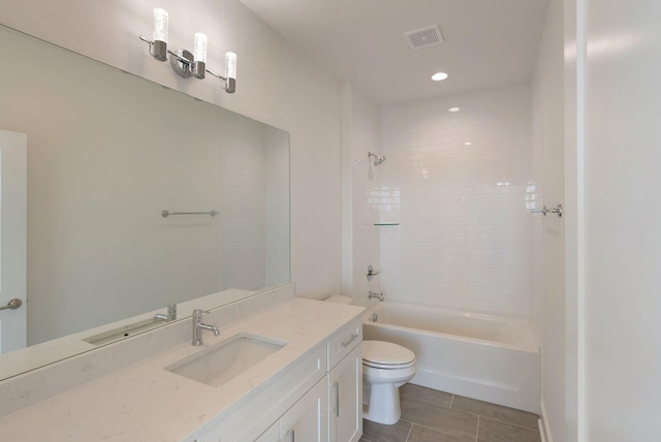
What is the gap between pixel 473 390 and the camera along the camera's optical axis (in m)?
2.38

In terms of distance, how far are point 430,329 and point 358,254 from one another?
1.10 m

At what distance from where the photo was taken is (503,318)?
2.87 metres

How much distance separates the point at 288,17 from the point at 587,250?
1.95 metres

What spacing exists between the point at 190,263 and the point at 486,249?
8.86 ft

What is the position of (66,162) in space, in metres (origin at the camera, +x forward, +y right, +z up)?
(1.05, -0.91, 0.20)

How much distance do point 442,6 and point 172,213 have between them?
6.16 feet

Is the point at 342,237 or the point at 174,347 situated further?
the point at 342,237

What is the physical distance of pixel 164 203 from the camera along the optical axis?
1.37 metres

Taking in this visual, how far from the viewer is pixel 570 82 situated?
0.97m

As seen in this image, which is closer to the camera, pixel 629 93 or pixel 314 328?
pixel 629 93

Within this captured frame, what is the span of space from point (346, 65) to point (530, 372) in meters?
2.73

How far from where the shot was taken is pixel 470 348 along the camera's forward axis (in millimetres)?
2410

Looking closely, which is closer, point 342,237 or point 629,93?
point 629,93

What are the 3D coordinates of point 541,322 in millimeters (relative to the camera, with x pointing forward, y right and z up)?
(2113, 1465, -706)

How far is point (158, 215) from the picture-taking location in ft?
4.42

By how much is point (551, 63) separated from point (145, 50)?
78.4 inches

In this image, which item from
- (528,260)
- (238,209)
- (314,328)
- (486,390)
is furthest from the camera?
(528,260)

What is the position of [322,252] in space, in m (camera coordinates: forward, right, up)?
(2.54, -0.06, -0.26)

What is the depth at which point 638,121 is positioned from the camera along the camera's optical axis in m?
0.56

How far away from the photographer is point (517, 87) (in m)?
2.87

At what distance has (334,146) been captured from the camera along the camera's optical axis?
273 centimetres

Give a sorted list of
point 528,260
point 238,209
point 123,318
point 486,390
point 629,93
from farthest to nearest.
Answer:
point 528,260, point 486,390, point 238,209, point 123,318, point 629,93
